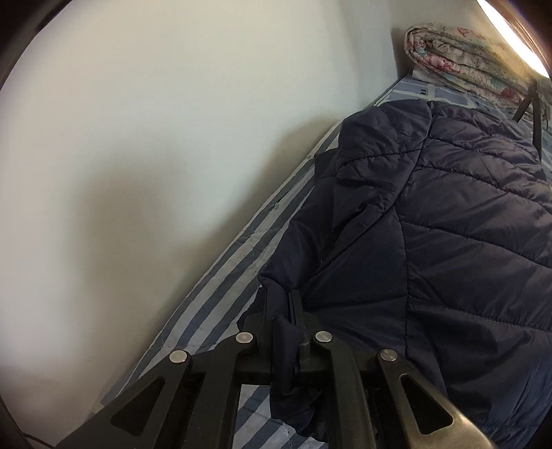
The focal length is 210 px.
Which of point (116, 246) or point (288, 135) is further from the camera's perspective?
point (288, 135)

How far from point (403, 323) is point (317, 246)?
0.081 m

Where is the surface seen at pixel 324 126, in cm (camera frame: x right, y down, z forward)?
(8.2, -19.2, 32.2)

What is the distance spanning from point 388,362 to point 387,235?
0.301ft

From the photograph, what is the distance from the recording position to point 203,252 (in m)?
0.224

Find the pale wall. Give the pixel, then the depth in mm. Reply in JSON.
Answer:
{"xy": [138, 138], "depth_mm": 133}

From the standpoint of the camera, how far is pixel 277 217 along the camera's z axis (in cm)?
21.6

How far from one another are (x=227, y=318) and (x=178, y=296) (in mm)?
85

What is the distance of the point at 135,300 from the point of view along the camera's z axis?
0.565ft

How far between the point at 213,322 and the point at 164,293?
77 mm

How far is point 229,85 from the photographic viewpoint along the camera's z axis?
0.575 ft

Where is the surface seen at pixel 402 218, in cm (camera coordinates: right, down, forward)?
(9.2, -1.4, 13.5)

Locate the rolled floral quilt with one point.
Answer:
(458, 61)

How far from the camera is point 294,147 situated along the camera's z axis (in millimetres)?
284

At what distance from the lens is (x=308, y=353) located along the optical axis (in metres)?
0.072

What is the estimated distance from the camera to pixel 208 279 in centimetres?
19.1

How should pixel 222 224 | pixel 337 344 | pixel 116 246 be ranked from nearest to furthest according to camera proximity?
pixel 337 344 < pixel 116 246 < pixel 222 224

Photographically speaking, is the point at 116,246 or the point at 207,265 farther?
the point at 207,265

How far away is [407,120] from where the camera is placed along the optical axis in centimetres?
16.7
